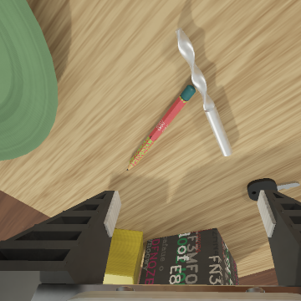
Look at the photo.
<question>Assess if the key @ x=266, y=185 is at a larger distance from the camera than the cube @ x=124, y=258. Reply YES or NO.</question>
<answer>NO.</answer>
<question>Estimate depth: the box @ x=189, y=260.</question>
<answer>Estimated at 23.9 cm.</answer>
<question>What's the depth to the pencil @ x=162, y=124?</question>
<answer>I'd say 17.3 cm.</answer>
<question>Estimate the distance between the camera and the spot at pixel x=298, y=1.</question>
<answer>It's roughly 11.6 cm from the lens.</answer>
